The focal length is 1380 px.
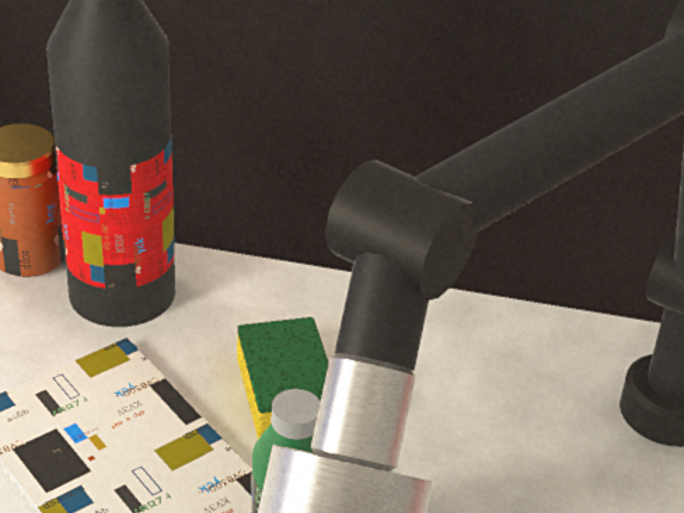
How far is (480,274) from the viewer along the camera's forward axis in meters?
1.506

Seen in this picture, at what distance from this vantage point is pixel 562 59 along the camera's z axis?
1.330 m

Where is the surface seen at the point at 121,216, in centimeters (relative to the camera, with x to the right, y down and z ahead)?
(-16.6, -3.0, 102.8)

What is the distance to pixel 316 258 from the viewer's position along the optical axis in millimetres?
1537

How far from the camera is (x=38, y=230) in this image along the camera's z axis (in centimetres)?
110.5

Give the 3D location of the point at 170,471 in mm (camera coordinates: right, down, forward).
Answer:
(-120, 151, 964)

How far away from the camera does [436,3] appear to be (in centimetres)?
131.9

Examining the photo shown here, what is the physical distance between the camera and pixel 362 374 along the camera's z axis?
68.5 cm

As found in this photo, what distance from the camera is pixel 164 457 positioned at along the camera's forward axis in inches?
38.35

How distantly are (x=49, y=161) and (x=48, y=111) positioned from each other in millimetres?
421

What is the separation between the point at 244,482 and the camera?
0.960 metres

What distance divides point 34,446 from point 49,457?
16mm
